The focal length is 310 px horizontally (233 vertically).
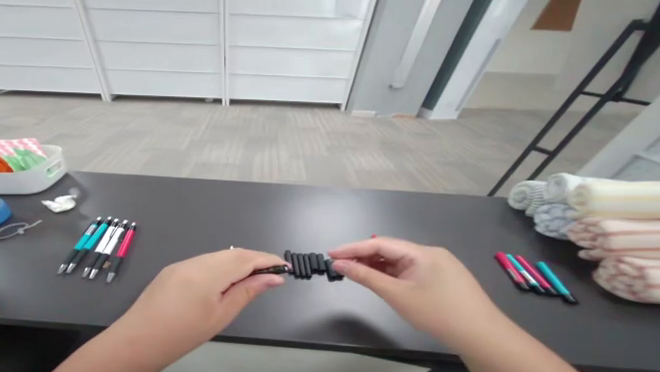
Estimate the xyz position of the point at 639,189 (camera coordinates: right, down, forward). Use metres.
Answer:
(0.388, 0.010, 0.521)

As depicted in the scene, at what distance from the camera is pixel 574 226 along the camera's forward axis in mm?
543

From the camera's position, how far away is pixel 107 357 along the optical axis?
0.574ft

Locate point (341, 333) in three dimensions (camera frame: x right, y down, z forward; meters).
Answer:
(0.012, 0.223, 0.351)

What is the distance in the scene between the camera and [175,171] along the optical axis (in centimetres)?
167.2

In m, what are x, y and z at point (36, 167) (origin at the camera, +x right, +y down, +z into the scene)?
(-0.502, -0.048, 0.432)

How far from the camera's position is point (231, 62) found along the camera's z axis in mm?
2723

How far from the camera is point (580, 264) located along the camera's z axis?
0.555 metres

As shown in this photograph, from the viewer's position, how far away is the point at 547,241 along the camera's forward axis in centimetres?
60.4

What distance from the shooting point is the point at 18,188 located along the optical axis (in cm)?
42.1

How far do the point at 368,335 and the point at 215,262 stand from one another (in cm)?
23.1

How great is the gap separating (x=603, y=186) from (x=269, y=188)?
160.4cm

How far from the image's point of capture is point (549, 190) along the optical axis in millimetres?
615

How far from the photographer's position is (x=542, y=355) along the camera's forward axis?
0.801 ft

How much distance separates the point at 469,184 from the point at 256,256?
2.083 m
